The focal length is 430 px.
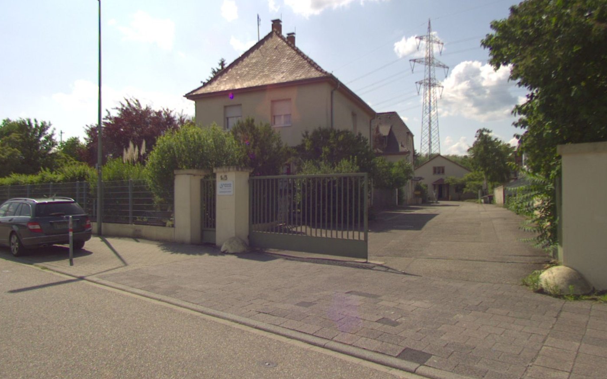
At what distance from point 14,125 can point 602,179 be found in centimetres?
5437

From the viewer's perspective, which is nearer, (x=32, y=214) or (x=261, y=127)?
(x=32, y=214)

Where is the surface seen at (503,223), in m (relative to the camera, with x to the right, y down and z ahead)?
(7.79, 1.29, 17.84)

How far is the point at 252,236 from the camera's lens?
1136cm

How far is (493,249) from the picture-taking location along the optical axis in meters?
11.7

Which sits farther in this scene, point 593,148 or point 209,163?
point 209,163

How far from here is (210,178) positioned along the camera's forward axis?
40.1ft

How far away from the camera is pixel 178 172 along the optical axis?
12.4m

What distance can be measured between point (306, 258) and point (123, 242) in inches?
240

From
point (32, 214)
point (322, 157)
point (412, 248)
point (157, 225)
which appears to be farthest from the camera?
point (322, 157)

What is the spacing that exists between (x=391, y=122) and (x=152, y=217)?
148 ft

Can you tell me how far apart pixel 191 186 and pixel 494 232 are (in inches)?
406

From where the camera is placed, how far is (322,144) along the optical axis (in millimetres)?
20135

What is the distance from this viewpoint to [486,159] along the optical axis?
187 ft

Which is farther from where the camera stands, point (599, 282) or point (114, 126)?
point (114, 126)

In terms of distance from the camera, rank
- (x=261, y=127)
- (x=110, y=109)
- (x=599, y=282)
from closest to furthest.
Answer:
1. (x=599, y=282)
2. (x=261, y=127)
3. (x=110, y=109)

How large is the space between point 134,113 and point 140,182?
37.3ft

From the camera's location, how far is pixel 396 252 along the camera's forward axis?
11584 millimetres

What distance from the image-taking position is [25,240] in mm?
9999

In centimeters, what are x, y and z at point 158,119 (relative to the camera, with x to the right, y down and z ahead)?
(-873, -412, 2513)

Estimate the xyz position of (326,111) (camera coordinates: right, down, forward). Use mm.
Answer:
(1157, -3899, 22330)

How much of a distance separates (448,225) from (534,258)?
24.5 ft

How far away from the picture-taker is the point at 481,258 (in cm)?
1059
